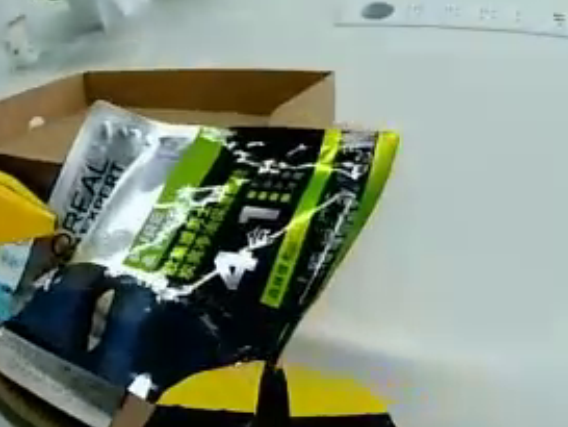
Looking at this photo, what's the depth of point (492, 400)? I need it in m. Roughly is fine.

0.21 m

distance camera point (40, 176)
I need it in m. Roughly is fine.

0.31 m

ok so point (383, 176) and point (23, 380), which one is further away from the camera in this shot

point (23, 380)

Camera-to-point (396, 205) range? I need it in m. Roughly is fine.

0.30 m

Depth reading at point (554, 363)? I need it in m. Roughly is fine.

0.21 m

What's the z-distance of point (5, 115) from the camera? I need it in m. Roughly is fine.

0.36 m

